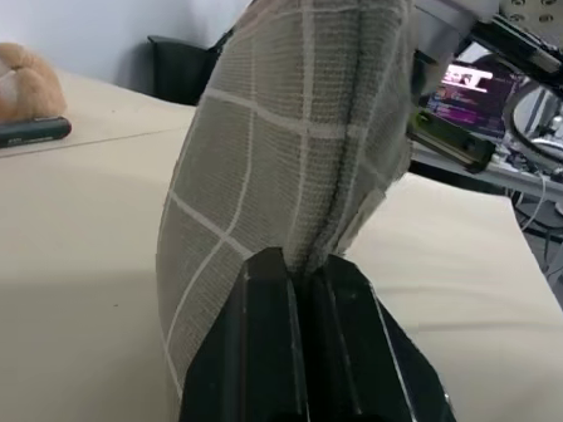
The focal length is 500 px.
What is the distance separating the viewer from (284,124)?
0.320 ft

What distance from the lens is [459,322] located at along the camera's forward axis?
0.895 ft

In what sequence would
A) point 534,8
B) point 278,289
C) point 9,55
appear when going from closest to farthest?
point 278,289 → point 534,8 → point 9,55

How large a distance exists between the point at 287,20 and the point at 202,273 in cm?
6.6

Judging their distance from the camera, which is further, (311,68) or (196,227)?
(196,227)

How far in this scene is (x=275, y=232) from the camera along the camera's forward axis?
9.9cm

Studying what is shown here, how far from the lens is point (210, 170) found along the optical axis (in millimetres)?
135

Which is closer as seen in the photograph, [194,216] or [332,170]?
[332,170]

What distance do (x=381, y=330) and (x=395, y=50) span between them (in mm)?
49

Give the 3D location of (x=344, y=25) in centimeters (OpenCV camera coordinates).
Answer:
(1.1, -3.2, 8.9)

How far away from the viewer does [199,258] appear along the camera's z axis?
13.3cm

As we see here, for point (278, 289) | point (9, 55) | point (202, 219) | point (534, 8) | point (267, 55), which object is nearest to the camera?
point (278, 289)

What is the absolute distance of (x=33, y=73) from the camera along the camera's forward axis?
409 mm

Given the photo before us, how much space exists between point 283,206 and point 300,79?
0.94 inches

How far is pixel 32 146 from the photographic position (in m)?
0.38

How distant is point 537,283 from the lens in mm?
369

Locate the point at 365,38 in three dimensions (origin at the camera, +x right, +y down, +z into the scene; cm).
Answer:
(1.4, -3.0, 8.8)

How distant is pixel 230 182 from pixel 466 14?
13.0 centimetres

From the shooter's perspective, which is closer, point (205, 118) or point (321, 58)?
point (321, 58)

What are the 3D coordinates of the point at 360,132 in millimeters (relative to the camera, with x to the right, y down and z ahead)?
(13, -14, 88)

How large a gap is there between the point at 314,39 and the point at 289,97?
0.01m

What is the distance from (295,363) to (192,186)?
0.291 ft

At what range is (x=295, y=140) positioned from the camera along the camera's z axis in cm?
9.3
